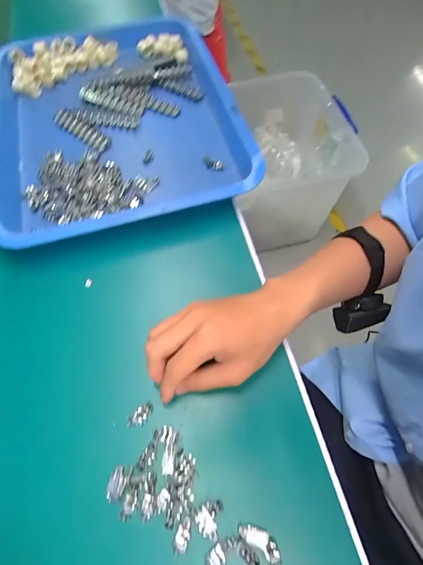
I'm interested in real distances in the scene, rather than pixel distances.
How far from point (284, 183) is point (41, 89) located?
0.605 meters

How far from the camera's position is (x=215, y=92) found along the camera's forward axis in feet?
1.669

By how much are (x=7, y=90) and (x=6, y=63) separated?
0.075 metres

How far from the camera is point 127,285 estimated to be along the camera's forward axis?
1.502ft

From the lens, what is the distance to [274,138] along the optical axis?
1274 mm

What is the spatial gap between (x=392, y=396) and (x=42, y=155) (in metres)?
0.543

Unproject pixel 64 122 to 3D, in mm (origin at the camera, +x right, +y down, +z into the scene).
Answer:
(-218, -237, 498)

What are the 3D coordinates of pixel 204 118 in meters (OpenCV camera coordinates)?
(-0.010, -0.243, 0.496)

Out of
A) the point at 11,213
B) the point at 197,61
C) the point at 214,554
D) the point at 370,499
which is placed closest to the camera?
the point at 214,554

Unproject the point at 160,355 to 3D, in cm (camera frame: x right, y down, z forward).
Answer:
(-4.6, 6.6, 30.9)

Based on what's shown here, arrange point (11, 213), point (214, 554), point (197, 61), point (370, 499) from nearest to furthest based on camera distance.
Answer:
point (214, 554) → point (11, 213) → point (370, 499) → point (197, 61)

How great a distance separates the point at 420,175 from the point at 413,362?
205 millimetres

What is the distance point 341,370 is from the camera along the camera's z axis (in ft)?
1.620

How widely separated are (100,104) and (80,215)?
0.708ft

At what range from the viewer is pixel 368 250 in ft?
1.241

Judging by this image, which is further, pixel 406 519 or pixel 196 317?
pixel 406 519

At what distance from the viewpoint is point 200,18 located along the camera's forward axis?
3.718 feet

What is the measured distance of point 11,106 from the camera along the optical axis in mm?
505

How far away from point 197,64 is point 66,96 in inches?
8.83

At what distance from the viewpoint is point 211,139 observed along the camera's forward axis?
0.475m

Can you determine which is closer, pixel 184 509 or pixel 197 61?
pixel 184 509

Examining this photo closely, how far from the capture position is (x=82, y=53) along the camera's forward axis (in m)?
0.566

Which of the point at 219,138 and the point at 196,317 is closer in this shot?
the point at 196,317
